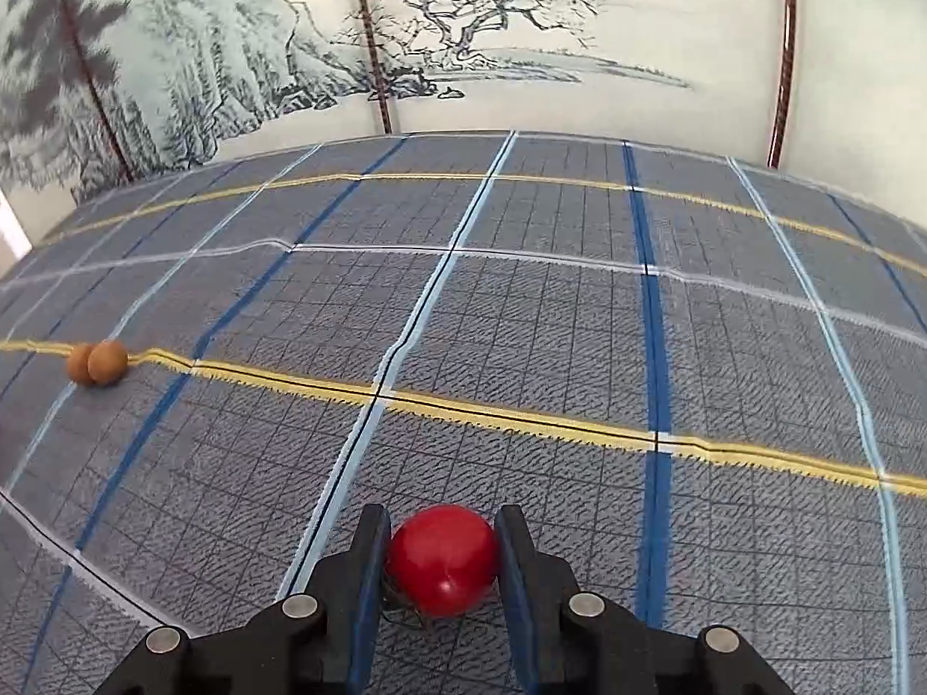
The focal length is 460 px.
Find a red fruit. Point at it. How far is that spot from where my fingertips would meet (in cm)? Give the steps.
Where the fingertips would meet: at (444, 526), depth: about 12.9 cm
Red fruit: at (441, 558), depth: about 10.5 cm
Forward = object depth - fingertip depth = 10.5 - 12.9 = -2.4 cm
Right of the fingertips: about -0.1 cm
Down from the fingertips: about 0.1 cm
Distance = sqrt(forward^2 + right^2 + down^2) = sqrt((-2.4)^2 + (-0.1)^2 + 0.1^2) = 2.4 cm
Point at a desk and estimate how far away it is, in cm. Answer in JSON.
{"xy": [592, 341], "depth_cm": 18.2}
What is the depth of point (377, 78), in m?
0.476
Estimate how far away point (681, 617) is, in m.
0.106
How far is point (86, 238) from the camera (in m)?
0.412
